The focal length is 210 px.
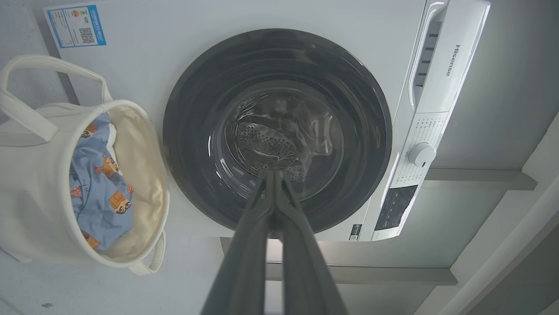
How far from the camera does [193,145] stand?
46.0 cm

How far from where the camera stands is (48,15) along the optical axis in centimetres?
36.8

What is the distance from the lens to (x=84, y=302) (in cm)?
51.1

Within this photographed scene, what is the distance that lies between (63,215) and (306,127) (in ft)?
1.421

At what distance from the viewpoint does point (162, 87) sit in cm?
42.5

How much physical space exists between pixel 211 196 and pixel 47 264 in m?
0.363

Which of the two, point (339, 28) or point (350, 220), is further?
point (350, 220)

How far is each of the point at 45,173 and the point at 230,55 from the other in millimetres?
305

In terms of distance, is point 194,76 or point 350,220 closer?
point 194,76

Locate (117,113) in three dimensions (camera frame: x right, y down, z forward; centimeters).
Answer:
(-30.8, -7.4, 41.1)

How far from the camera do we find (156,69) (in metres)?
0.409

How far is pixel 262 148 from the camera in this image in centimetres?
54.9

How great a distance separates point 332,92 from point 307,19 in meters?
0.133

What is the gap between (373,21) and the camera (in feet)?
1.221

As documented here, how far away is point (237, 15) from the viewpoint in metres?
0.360

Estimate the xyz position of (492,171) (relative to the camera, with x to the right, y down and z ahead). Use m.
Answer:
(1.690, 0.157, 1.621)

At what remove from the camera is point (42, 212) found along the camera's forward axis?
267 mm

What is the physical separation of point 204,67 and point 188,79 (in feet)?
0.121

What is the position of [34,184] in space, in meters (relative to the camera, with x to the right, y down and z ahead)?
(-0.308, 0.042, 0.259)

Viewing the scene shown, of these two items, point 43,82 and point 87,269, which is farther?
point 87,269

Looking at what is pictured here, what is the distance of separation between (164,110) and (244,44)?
0.720 feet
